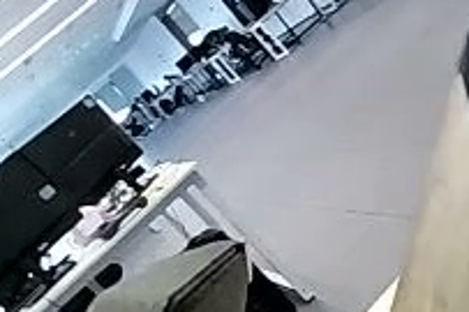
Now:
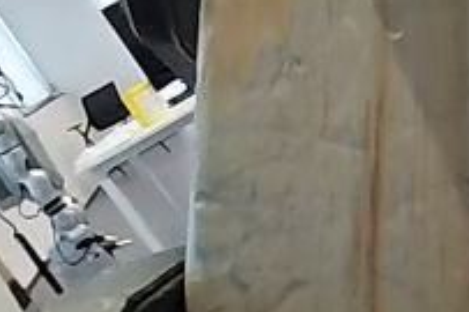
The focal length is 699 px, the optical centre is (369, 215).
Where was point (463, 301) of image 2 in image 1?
moved
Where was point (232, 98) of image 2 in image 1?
moved
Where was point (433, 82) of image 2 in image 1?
moved
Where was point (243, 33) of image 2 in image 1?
moved
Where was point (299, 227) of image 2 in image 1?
moved
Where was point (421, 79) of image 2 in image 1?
moved
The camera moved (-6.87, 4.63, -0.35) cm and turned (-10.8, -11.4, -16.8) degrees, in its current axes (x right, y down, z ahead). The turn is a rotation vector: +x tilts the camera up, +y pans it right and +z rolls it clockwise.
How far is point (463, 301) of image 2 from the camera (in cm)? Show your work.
Match in image 1: it moved, so can't triangulate
Depth by eye ≈ 7.9 cm
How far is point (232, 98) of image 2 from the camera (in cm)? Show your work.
Match in image 1: it moved, so can't triangulate
Depth by eye ≈ 8.6 cm
